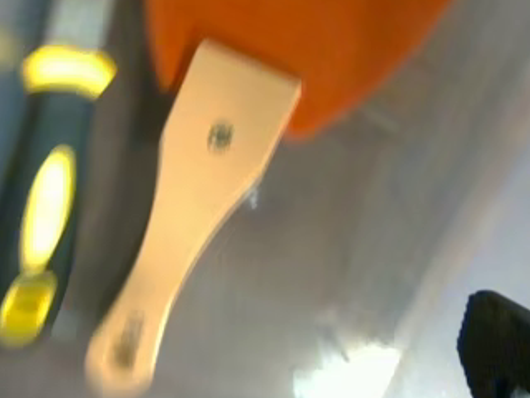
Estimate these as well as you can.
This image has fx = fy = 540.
Operator: Are the gripper and the wooden handle seen at (236, 100) aligned to within 1 in? Answer yes or no.
Robot: Yes
Operator: camera to the wooden handle seen at (236, 100) distance pls
Robot: Its depth is about 6.4 in.
